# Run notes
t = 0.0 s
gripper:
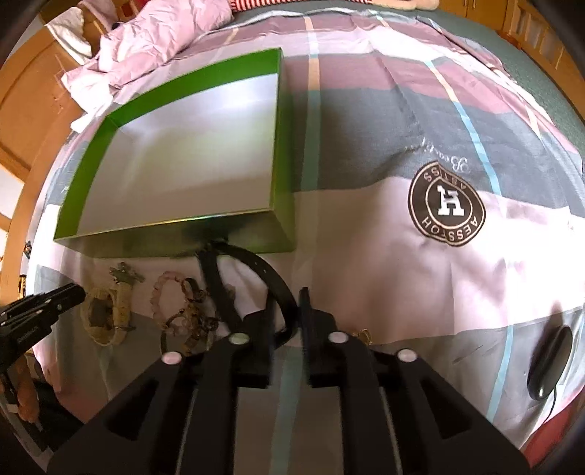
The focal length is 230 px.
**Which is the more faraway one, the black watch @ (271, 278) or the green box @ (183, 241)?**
The green box

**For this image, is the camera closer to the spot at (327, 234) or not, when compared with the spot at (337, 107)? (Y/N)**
Y

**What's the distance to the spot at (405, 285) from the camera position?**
Roughly 14.9 centimetres

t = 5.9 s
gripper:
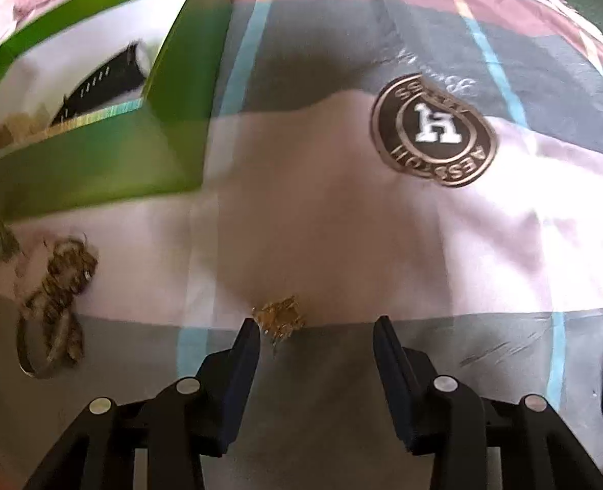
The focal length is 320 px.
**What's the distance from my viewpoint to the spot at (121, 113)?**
Roughly 9.9 centimetres

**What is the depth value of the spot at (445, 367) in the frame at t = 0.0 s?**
Roughly 12.0 centimetres

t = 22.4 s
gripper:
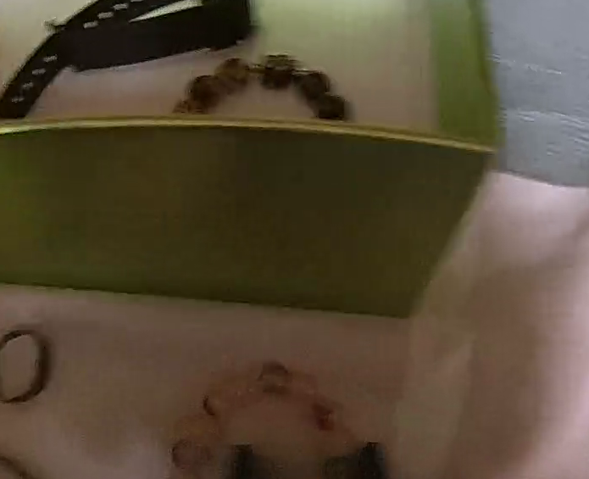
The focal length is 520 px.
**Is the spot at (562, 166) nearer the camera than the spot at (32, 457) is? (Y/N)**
N

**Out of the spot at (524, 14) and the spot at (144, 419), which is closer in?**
The spot at (144, 419)

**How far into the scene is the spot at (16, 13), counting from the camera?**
Roughly 20.5 centimetres

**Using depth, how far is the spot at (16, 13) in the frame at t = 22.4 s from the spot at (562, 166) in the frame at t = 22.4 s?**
Roughly 23.8 centimetres

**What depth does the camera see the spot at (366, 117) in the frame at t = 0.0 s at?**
Roughly 20.8 centimetres

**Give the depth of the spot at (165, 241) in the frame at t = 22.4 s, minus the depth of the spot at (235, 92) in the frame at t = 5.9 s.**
-7.8 centimetres

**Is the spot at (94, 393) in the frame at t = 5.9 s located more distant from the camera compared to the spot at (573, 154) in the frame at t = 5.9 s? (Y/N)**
N

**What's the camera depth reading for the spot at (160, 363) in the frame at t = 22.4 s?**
Roughly 12.9 centimetres

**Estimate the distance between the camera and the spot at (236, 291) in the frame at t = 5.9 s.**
Roughly 14.6 centimetres

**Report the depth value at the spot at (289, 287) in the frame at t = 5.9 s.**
Roughly 14.5 centimetres

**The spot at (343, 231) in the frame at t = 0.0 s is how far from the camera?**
Roughly 17.2 centimetres

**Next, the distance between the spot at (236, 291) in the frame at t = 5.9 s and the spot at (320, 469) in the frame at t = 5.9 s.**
Roughly 9.4 centimetres

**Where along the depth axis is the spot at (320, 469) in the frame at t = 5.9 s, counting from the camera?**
Roughly 11.8 centimetres

